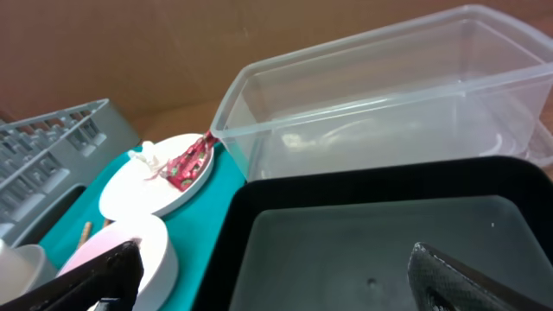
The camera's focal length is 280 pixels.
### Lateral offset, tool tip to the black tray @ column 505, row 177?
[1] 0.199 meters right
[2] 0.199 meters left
[1]

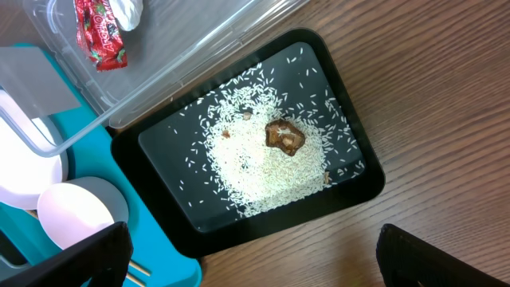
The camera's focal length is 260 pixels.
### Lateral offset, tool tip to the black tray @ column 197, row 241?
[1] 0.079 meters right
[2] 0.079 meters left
[2]

